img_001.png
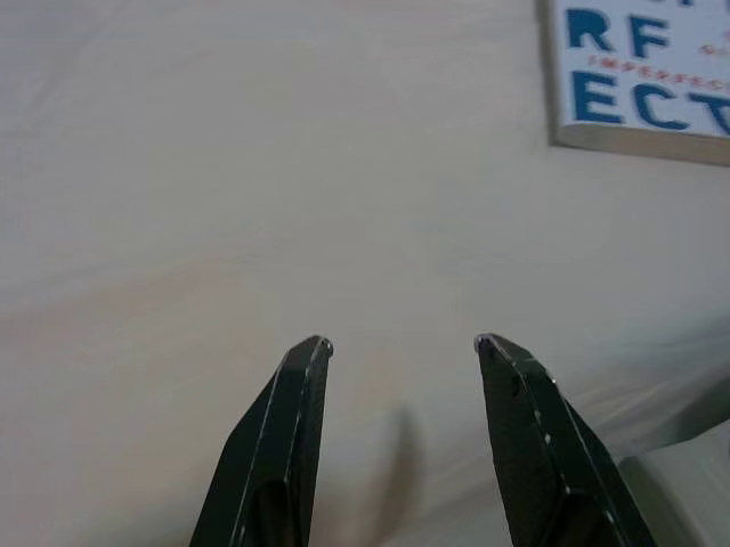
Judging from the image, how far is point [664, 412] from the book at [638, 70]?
18.5 centimetres
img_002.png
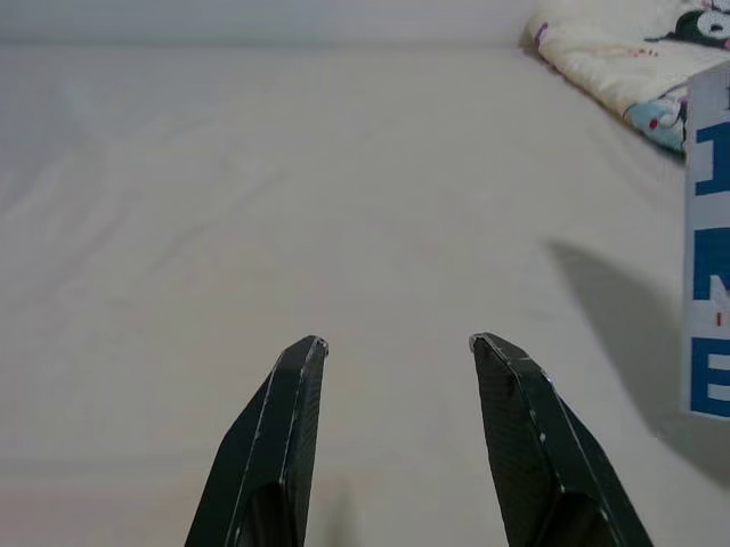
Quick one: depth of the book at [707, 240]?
25.5 centimetres
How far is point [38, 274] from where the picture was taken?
33.2 centimetres
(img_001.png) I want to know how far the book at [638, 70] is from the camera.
25.9 centimetres
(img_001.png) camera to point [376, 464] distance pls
16.8 centimetres
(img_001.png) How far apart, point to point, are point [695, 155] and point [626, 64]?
6.3 centimetres
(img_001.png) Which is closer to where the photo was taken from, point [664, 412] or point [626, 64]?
point [664, 412]
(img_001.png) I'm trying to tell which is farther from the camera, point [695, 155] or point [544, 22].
point [544, 22]
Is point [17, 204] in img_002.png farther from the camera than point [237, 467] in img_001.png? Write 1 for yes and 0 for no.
1
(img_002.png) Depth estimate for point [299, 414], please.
7.8 centimetres
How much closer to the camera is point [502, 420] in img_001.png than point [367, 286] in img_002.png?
24.4 centimetres
